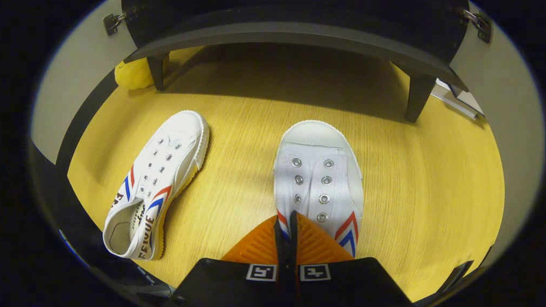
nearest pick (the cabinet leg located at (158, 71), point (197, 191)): point (197, 191)
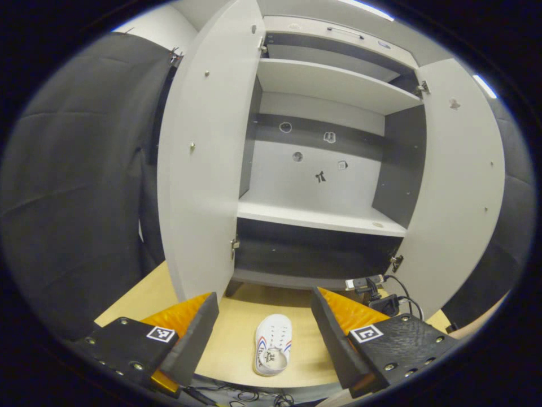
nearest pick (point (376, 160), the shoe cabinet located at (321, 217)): shoe cabinet located at (321, 217)
